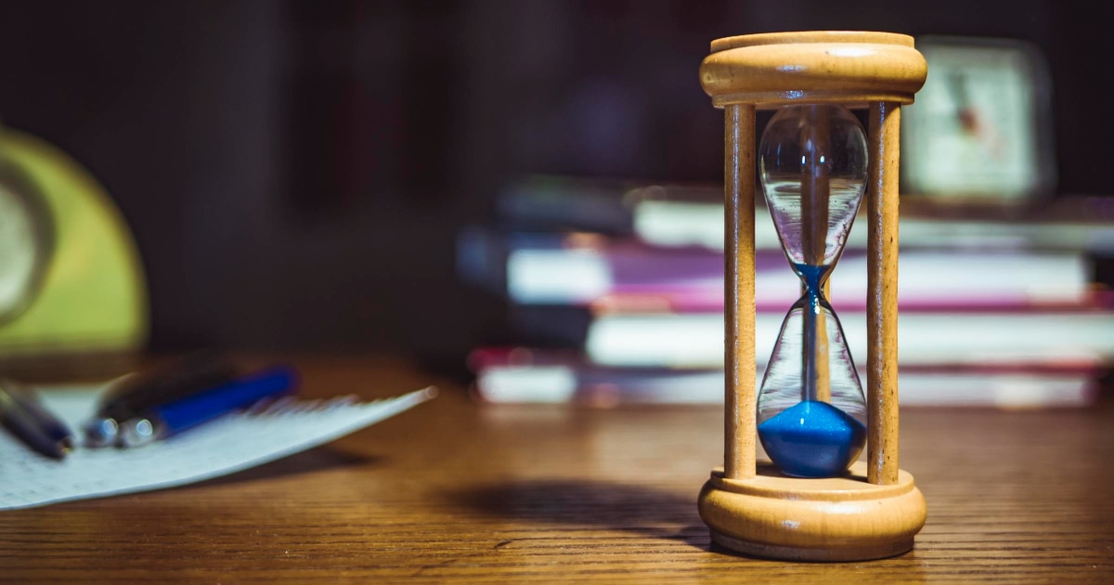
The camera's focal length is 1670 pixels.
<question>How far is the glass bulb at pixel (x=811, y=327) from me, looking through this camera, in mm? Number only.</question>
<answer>407</answer>
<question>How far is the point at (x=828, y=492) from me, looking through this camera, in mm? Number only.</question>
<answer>374</answer>
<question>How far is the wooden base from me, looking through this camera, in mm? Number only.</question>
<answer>371</answer>
